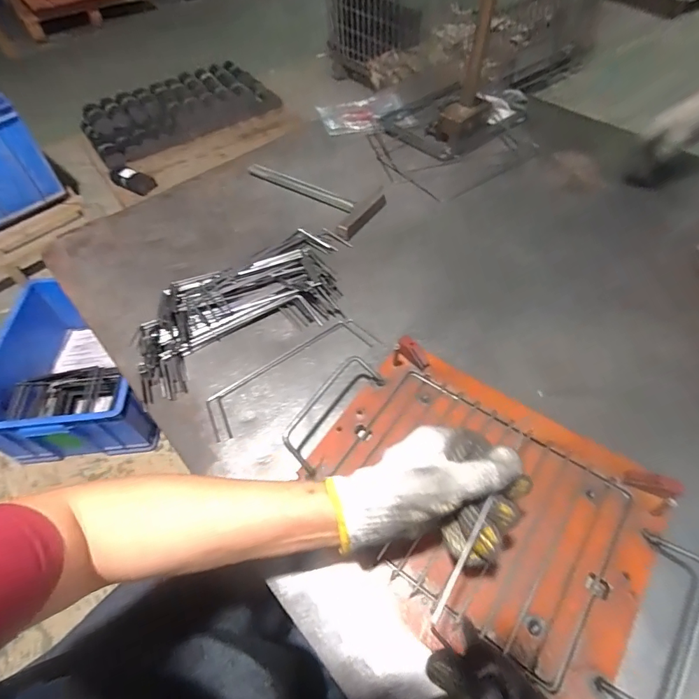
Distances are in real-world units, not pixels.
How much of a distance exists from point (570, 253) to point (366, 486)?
0.491m

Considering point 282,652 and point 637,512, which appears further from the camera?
point 282,652

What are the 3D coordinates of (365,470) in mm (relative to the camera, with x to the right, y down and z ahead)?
(12, 90, 314)

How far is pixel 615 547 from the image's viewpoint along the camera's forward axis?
0.373 metres

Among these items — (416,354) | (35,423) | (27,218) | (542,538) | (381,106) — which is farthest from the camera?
(27,218)

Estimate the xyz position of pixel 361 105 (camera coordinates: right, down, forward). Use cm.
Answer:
(2.5, -52.6, 91.3)

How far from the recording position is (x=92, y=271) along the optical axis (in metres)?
0.641

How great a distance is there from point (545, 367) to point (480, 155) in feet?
1.498

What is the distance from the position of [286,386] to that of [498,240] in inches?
14.85

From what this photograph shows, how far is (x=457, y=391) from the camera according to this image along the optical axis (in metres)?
0.472

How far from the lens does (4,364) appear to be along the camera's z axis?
1292 millimetres

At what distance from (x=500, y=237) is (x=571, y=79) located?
2.317 meters

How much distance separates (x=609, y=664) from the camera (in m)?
0.330

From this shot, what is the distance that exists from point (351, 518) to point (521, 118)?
860 mm

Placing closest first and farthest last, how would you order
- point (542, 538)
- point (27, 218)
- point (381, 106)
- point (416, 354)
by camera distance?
point (542, 538), point (416, 354), point (381, 106), point (27, 218)

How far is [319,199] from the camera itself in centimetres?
69.5

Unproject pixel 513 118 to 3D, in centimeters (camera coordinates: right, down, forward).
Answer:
(32.0, -45.1, 82.7)

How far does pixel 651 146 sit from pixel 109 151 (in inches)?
82.72

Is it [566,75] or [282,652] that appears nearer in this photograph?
[282,652]

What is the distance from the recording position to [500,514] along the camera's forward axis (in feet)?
1.008

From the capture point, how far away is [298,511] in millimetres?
301

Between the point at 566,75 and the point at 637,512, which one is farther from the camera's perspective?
the point at 566,75

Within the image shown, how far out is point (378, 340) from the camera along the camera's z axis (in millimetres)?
534
